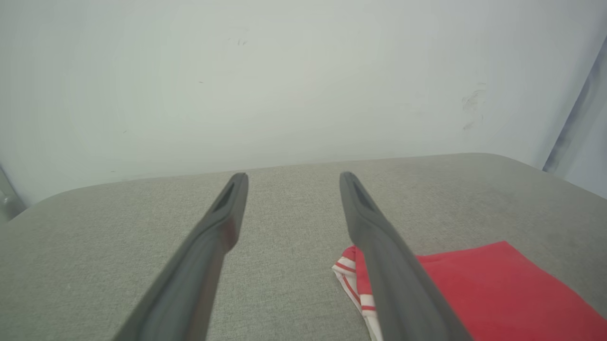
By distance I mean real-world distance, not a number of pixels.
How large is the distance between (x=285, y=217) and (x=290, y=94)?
1.311ft

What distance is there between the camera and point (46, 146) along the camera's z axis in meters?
0.56

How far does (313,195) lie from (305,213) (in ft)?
0.17

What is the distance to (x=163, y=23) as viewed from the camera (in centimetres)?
50.7

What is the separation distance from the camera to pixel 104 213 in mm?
346

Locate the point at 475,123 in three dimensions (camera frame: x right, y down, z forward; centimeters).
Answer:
(61.5, -13.9, 81.5)

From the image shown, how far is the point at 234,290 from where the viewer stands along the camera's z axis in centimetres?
23.5

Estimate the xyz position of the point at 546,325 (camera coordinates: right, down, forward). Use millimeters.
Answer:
(223, 150, 195)

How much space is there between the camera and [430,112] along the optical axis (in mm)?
754

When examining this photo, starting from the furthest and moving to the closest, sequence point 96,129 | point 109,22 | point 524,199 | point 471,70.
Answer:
1. point 471,70
2. point 96,129
3. point 109,22
4. point 524,199

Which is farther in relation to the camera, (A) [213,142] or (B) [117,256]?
(A) [213,142]

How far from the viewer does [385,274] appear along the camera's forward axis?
0.206 feet

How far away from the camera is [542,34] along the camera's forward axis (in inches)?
28.38

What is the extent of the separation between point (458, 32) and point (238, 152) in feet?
2.40

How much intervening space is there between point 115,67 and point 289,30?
41.9cm

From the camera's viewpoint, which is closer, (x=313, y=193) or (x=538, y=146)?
(x=313, y=193)

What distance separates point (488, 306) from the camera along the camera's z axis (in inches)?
8.43

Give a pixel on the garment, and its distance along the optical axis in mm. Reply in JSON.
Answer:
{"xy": [492, 289], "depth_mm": 231}
